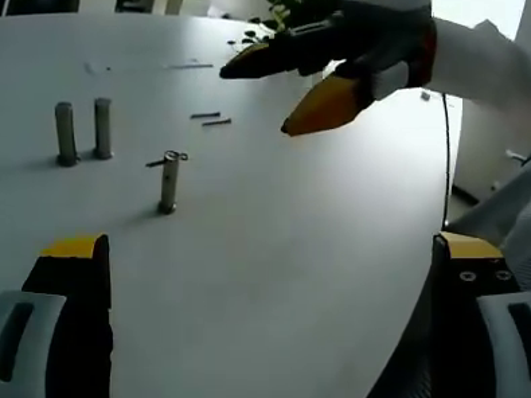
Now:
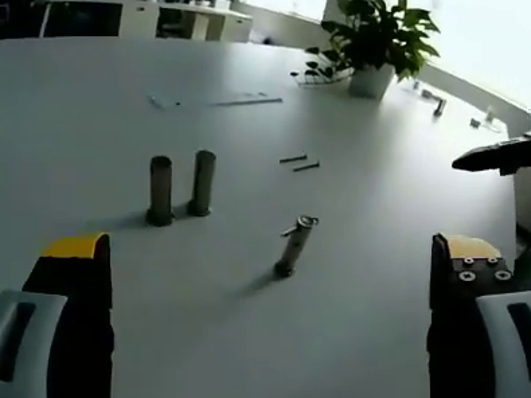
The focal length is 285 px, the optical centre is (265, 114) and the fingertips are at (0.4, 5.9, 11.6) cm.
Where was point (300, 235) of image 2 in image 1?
[169, 169]
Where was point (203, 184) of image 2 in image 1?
[103, 129]
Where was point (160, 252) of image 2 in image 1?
[63, 188]
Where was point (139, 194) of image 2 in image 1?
[52, 141]
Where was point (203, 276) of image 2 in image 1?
[94, 208]
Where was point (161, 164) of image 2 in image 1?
[63, 110]
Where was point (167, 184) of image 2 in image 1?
[70, 128]
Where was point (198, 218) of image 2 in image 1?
[101, 161]
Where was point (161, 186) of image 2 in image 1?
[65, 130]
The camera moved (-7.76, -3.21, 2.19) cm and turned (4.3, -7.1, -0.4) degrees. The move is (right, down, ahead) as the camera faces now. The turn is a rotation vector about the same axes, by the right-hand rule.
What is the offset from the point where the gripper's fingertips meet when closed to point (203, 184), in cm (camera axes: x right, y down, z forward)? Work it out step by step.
In image 1: (103, 129)
Lens distortion: too large to triangulate
Depth ~ 25.7 cm
Right of the camera ~ -5.8 cm
Down from the camera ~ 6.6 cm
From the fingertips = (right, down, depth) - fingertips = (-5.8, 6.6, 25.7) - (0.4, 5.9, 11.6) = (-6.2, 0.7, 14.1) cm
Between the fingers? no
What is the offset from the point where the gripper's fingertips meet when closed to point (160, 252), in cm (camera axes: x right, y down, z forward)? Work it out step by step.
In image 1: (63, 188)
Lens distortion: too large to triangulate
Depth ~ 21.3 cm
Right of the camera ~ -9.0 cm
Down from the camera ~ 11.9 cm
From the fingertips = (right, down, depth) - fingertips = (-9.0, 11.9, 21.3) - (0.4, 5.9, 11.6) = (-9.4, 6.0, 9.7) cm
Between the fingers? no
